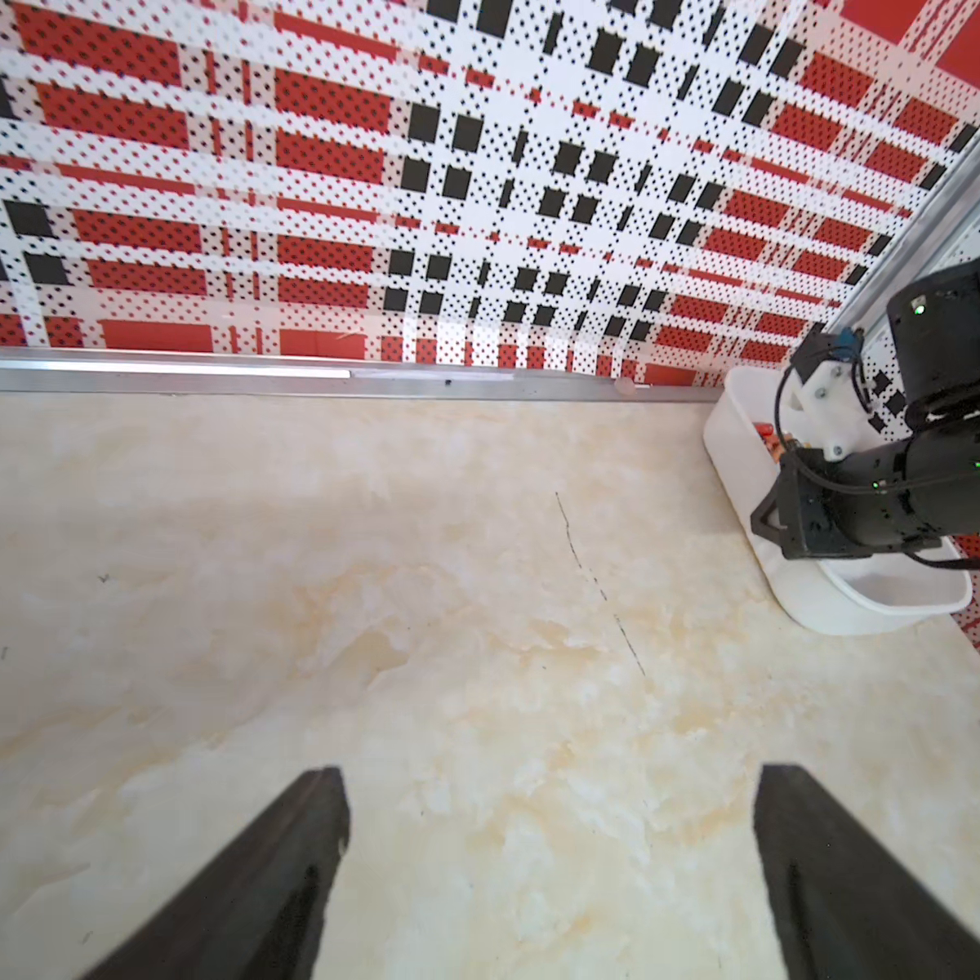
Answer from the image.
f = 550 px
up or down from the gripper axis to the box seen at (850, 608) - down
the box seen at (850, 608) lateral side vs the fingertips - right
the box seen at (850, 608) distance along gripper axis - 0.267 metres
